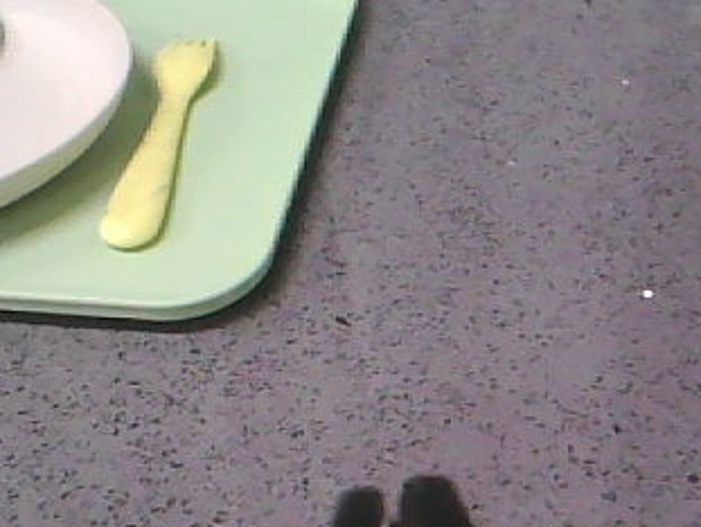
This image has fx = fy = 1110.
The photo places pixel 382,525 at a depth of 4.0 inches.
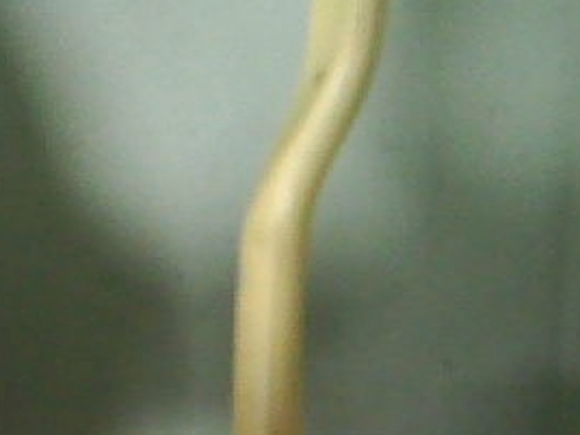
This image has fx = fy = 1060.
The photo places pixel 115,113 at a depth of 5.6 inches.
